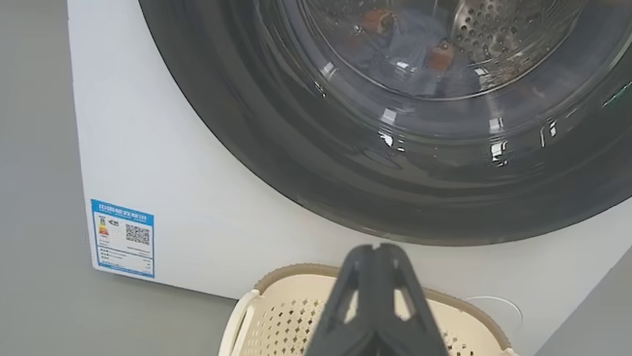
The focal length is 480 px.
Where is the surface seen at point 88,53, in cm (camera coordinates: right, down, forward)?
(-19.2, -10.6, 43.1)

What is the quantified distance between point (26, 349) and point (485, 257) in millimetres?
490

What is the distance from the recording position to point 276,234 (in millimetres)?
525

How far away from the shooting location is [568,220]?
38.9cm

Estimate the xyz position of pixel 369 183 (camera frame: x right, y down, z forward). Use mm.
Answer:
(48, 5, 416)

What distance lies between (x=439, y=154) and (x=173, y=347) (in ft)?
1.218

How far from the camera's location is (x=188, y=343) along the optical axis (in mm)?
568

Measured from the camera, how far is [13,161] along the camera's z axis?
735 millimetres

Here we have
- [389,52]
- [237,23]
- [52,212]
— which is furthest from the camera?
[52,212]

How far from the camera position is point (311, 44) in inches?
16.17

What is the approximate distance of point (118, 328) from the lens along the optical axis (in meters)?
0.568

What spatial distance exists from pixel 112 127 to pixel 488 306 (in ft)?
1.468

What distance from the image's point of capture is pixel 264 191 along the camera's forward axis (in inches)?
19.33

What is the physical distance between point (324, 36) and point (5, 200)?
0.511 meters

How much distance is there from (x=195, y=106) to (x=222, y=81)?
34 millimetres

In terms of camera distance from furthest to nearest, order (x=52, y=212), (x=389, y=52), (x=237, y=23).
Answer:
(x=52, y=212)
(x=389, y=52)
(x=237, y=23)

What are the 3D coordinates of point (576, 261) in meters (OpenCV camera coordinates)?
(0.284, 0.093, 0.484)

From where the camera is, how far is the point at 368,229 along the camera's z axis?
444mm

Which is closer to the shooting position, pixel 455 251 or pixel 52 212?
pixel 455 251

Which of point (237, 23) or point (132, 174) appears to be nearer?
point (237, 23)

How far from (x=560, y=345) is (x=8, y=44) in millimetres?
1101

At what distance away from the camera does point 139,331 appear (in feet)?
1.872

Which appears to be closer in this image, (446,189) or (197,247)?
(446,189)
